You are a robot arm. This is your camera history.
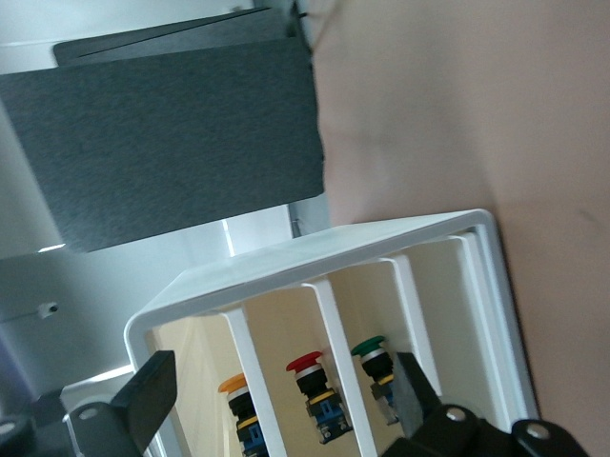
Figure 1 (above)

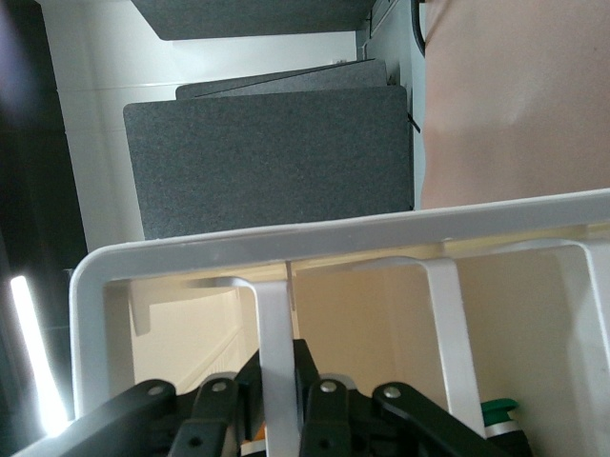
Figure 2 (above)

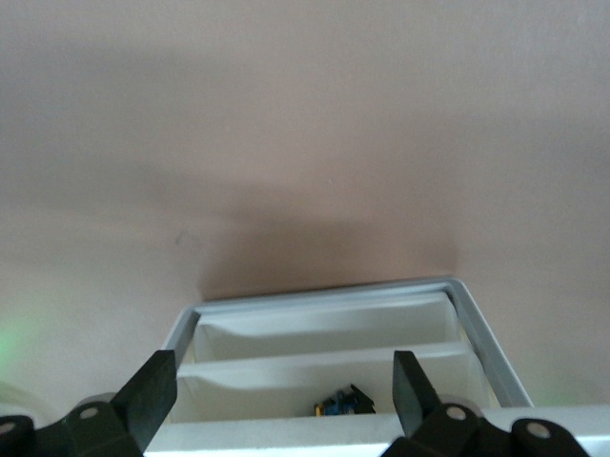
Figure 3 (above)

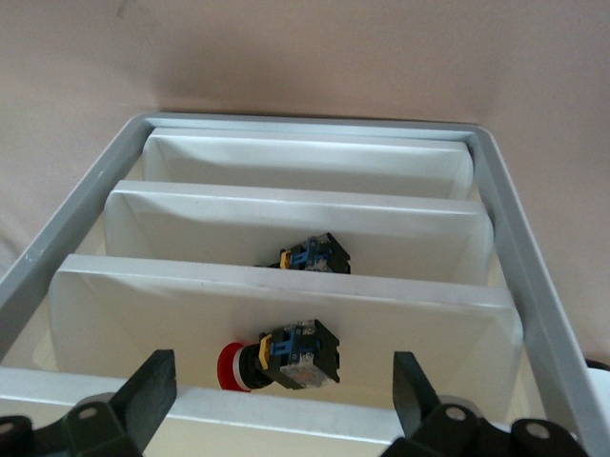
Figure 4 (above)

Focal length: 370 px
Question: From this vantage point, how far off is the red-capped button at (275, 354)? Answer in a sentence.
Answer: It's about 9.1 inches away.

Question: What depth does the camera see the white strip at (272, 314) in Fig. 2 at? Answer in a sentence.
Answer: That's 5.6 inches.

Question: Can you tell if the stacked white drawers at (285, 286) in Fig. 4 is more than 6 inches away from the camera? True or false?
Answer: true

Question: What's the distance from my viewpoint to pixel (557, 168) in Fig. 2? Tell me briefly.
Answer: Depth: 11.5 inches.

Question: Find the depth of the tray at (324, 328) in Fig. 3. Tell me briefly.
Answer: About 14.8 inches from the camera.

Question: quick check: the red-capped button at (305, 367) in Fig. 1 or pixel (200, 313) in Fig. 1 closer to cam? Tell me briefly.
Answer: Pixel (200, 313) in Fig. 1.

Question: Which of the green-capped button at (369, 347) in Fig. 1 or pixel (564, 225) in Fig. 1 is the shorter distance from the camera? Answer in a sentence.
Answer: It looks like pixel (564, 225) in Fig. 1 is nearer.

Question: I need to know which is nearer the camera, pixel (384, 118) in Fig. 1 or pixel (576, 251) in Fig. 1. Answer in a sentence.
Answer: I'd say pixel (576, 251) in Fig. 1.

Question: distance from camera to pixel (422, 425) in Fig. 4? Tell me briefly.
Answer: 3.9 inches from the camera.

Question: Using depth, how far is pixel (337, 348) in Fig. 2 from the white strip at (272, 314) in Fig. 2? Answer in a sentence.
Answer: I get 3.9 inches.

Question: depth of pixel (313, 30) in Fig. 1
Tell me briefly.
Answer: 23.5 inches or so.

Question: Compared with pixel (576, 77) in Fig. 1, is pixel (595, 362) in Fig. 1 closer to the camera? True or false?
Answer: false

